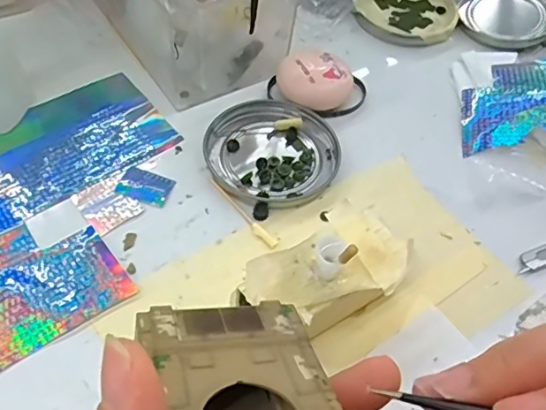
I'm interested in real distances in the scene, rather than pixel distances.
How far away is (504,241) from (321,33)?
19.9 cm

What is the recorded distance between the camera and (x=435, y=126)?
35.5 centimetres

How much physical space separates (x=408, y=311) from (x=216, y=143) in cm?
14.9

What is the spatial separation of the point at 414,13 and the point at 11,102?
30.1 centimetres

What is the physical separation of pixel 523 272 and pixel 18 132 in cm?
29.9

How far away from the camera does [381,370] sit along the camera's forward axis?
0.572ft

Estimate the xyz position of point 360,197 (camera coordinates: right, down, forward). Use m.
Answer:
(0.050, -0.004, 0.313)

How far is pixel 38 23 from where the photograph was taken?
15.29 inches

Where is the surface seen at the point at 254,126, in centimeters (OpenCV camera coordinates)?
(-1.2, -4.9, 33.7)

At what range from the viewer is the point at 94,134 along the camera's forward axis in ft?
1.07

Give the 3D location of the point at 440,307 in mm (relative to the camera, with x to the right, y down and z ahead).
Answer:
(85, 52, 276)

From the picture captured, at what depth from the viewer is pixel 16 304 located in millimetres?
258

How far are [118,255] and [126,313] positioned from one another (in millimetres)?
33

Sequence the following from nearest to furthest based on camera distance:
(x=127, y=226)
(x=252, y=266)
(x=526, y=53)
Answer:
(x=252, y=266) < (x=127, y=226) < (x=526, y=53)

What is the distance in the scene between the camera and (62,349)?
24.6 cm

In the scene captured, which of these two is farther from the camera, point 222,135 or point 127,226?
point 222,135

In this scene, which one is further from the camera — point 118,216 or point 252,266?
point 118,216

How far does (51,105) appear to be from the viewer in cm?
33.9

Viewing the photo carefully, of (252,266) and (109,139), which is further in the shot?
(109,139)

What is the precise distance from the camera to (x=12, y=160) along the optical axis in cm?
31.0

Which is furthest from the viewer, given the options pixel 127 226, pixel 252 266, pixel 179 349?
pixel 127 226

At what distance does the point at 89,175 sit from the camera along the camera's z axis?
307 millimetres

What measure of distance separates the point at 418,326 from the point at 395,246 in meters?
0.04
